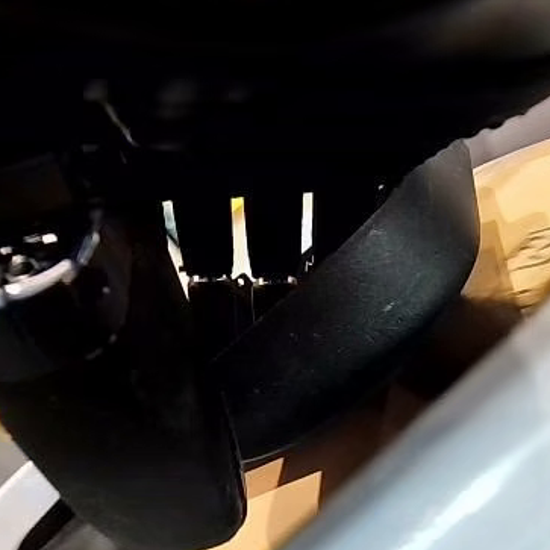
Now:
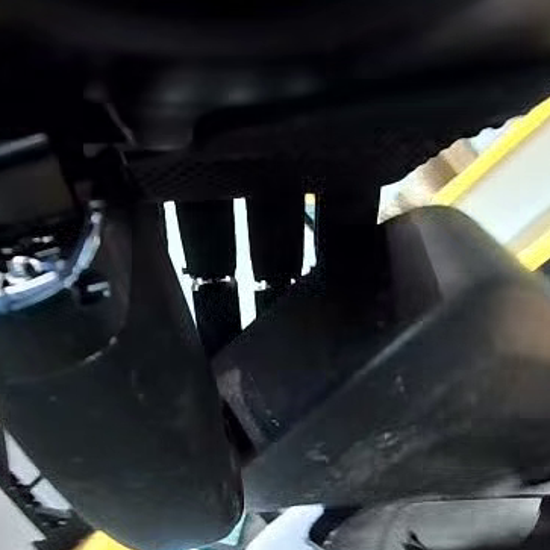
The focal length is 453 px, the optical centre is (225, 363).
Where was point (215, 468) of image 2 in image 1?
on the gripper
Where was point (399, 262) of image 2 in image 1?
moved
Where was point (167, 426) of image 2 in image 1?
on the gripper
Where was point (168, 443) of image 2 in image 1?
on the gripper
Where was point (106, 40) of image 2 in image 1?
on the gripper
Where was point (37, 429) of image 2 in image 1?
on the gripper
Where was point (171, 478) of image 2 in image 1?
on the gripper
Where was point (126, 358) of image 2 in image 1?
on the gripper
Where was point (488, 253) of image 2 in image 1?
moved
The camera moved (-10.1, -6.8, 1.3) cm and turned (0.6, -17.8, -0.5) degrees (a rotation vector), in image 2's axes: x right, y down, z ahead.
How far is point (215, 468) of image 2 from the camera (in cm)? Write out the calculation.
Match in image 1: it moves with the camera, so can't triangulate
Estimated depth ≈ 8.4 cm
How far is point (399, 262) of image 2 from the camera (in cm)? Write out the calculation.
Match in image 1: it moved, so can't triangulate
Estimated depth ≈ 8.9 cm
